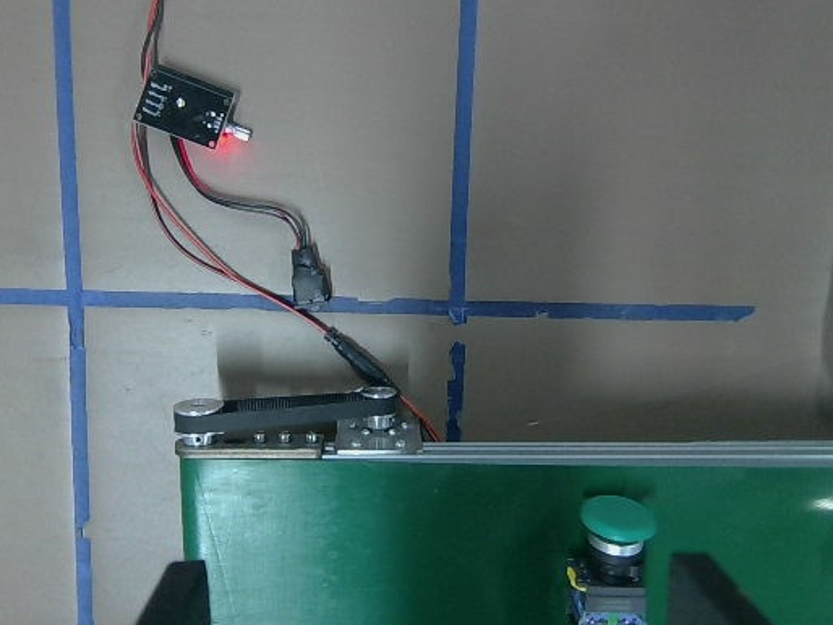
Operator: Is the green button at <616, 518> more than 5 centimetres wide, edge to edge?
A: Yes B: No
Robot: B: No
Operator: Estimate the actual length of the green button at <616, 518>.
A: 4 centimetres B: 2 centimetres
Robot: A: 4 centimetres
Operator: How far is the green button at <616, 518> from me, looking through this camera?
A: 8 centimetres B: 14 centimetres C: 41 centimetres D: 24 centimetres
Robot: C: 41 centimetres
